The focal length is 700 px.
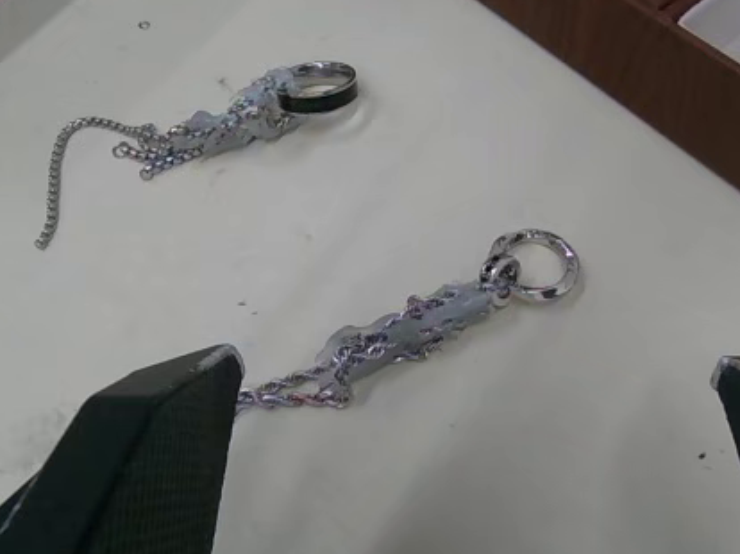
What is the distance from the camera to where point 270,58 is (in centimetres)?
19.9

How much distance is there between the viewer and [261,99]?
6.96 inches

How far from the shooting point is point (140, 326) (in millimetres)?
159

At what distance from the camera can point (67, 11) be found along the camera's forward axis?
0.721 feet

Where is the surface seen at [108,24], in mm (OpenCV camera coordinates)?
(-76, -74, 215)

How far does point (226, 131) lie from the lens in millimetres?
180

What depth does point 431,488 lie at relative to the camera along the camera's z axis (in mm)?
132

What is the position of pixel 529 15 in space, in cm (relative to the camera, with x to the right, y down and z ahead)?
(4.3, -7.0, 18.7)

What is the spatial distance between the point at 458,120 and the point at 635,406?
85 mm

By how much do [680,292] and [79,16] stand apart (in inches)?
7.35

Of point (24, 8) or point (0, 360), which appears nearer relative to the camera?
point (0, 360)

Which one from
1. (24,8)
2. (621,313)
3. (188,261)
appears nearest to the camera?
(621,313)

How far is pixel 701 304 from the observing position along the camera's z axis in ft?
0.477

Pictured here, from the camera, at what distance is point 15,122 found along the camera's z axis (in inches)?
7.77

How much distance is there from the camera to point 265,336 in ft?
0.504

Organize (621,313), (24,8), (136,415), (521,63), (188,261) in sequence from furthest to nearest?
(24,8), (521,63), (188,261), (621,313), (136,415)

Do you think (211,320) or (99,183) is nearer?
(211,320)

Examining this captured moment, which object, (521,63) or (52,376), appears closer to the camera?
(52,376)

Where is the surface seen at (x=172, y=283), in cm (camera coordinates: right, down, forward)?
(-4.5, 0.2, 16.4)

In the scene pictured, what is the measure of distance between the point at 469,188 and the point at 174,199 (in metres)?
0.072

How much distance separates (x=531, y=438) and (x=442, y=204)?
6.0 cm

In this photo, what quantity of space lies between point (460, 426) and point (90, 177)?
0.372 ft

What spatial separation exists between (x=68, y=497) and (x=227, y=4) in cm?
18.1
